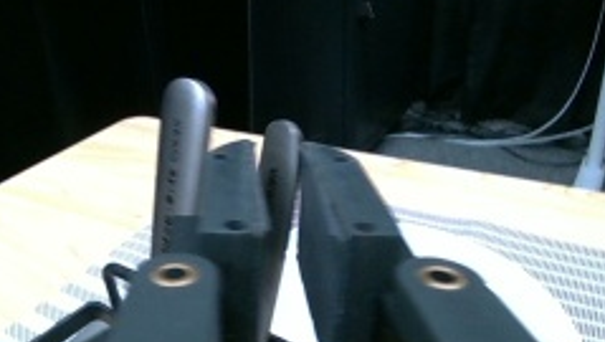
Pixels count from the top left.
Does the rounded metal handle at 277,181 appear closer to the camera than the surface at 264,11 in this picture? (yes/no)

Yes

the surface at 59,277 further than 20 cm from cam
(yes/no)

Yes

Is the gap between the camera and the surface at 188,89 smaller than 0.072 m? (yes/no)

No

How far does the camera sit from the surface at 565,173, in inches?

67.5 in

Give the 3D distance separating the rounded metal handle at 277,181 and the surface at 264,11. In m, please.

1.380 m

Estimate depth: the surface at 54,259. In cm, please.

39.2 cm

